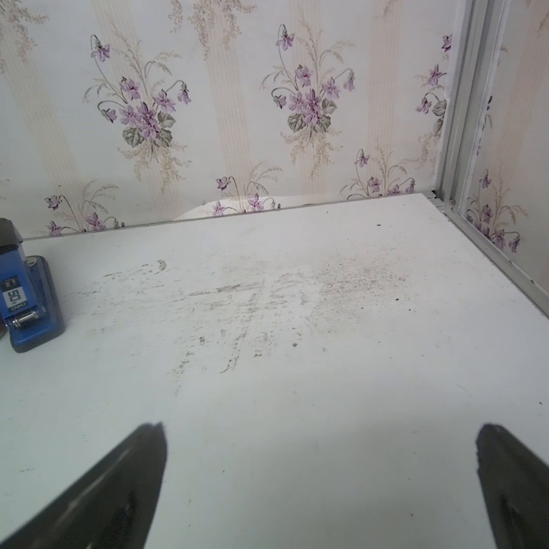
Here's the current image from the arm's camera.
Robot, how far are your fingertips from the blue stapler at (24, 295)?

From the fingertips, the distance to the blue stapler at (24, 295) comes to 30.6 centimetres.

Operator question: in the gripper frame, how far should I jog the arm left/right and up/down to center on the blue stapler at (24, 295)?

To line the gripper up with the blue stapler at (24, 295) in its own frame, it should move 24.7 centimetres to the left and 6.3 centimetres down.

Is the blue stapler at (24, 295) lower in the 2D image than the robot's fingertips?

No.

